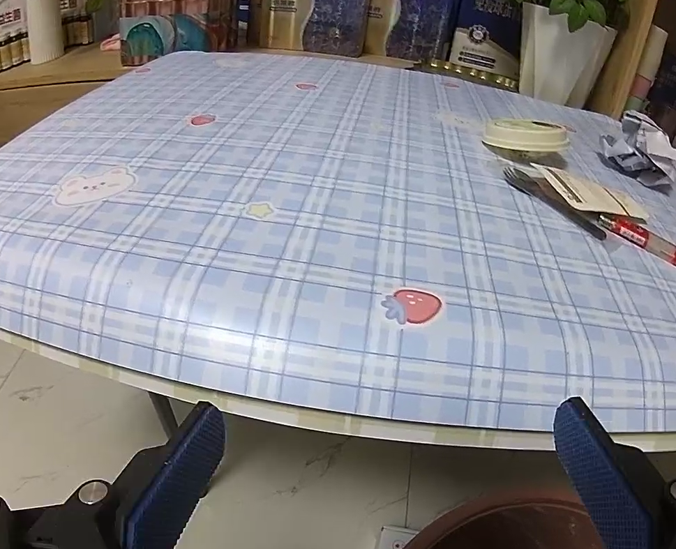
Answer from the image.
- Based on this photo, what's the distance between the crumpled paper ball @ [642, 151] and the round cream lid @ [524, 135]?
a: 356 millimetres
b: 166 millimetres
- b
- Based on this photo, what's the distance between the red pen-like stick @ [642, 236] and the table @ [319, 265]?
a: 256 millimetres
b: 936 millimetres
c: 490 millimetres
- a
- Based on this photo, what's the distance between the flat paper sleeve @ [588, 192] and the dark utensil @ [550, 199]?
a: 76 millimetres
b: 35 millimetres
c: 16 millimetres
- b
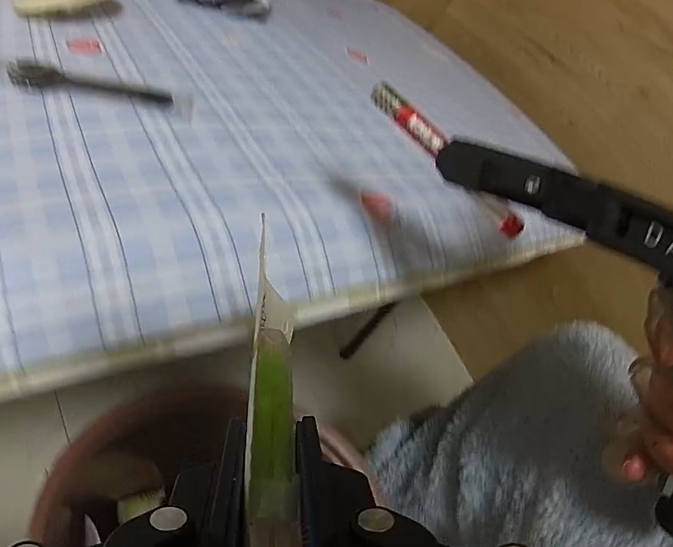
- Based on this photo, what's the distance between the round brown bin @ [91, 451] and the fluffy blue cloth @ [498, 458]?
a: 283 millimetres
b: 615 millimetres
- a
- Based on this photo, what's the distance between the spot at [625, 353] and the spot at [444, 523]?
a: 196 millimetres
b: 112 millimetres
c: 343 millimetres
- a
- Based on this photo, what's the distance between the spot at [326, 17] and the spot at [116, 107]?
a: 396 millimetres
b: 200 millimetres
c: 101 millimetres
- a
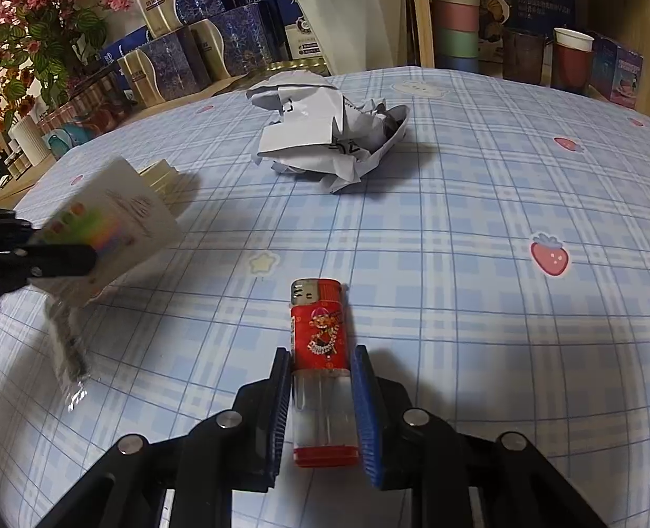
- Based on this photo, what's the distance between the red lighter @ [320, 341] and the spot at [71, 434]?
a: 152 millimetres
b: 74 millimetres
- a
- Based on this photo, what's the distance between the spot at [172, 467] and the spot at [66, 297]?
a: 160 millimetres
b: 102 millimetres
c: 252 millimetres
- a
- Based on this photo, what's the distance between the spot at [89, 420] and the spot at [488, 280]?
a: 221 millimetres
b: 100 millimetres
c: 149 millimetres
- a
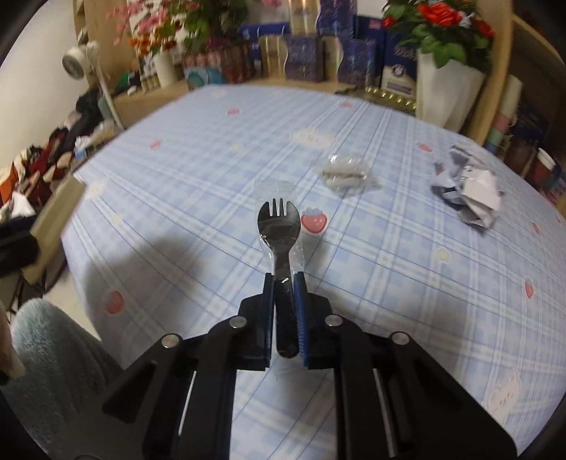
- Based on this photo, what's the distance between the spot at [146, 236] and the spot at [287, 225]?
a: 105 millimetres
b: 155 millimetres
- b
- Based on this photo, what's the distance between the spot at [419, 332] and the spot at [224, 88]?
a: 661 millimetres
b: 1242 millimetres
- a
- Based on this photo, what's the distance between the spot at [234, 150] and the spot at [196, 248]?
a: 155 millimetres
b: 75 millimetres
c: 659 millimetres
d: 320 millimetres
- a
